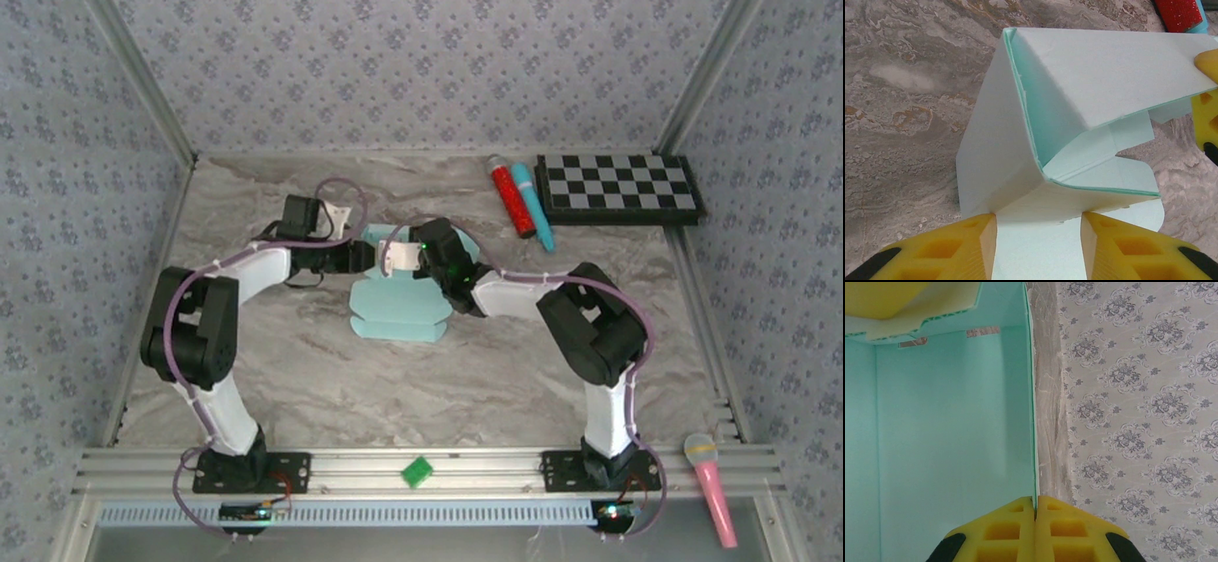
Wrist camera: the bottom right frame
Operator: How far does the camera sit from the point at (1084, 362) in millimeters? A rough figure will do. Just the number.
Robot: 425
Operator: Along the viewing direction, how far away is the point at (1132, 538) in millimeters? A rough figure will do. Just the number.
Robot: 405
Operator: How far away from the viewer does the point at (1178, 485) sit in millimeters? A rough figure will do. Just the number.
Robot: 364
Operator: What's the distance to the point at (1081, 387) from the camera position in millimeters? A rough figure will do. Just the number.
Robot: 432
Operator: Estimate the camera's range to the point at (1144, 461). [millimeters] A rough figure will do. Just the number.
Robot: 388
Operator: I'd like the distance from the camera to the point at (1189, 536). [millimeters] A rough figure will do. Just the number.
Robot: 360
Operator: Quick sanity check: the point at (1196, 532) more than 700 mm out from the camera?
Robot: no
